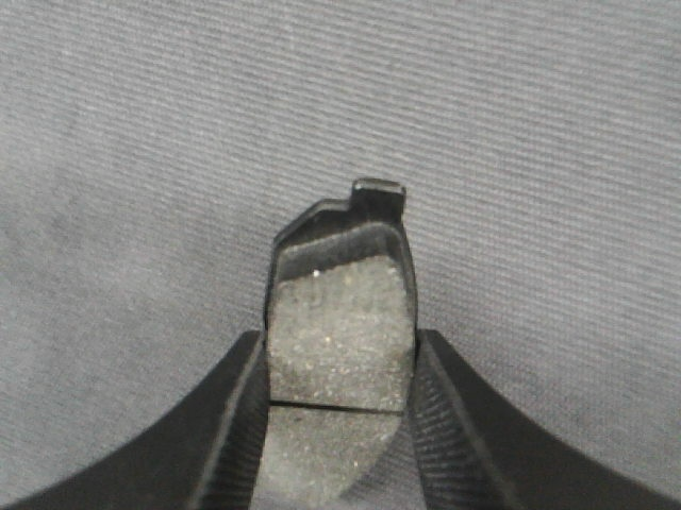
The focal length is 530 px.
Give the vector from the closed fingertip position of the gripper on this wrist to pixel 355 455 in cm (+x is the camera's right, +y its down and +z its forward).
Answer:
(0.4, 2.4, 1.0)

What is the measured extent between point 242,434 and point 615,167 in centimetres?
12.1

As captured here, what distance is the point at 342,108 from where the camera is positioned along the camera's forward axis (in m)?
0.158

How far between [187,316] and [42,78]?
92 millimetres

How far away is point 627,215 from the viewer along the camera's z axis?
14.7 cm

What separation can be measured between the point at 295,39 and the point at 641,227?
113 mm

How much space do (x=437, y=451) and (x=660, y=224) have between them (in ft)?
0.314

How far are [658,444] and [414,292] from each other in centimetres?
9.6

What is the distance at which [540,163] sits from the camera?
0.150 metres

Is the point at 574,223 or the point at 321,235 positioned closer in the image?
the point at 321,235

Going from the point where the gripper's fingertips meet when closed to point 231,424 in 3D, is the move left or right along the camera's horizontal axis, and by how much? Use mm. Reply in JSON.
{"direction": "left", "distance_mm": 17}

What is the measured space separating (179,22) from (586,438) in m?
0.175

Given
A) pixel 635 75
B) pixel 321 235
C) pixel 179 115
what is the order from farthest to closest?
pixel 179 115 → pixel 635 75 → pixel 321 235

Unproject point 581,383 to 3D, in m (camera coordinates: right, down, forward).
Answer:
(0.070, 0.042, 0.154)

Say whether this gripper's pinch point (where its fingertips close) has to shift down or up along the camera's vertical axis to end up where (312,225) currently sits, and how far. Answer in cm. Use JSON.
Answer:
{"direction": "up", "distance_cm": 3.3}

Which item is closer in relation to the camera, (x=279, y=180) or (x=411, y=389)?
(x=411, y=389)

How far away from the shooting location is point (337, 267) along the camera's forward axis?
110 mm

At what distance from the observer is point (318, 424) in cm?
12.5

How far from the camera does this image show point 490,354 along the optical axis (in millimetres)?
158

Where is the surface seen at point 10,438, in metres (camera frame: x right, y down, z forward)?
(-0.120, 0.073, 0.192)

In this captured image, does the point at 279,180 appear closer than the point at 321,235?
No

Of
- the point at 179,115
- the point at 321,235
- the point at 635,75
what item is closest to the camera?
the point at 321,235

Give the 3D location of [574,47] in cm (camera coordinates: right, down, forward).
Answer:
(6.4, -5.2, 14.6)

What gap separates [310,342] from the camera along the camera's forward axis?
115mm

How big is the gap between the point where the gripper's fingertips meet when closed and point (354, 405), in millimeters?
10

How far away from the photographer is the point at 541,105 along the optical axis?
148mm

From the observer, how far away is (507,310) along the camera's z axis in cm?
15.5
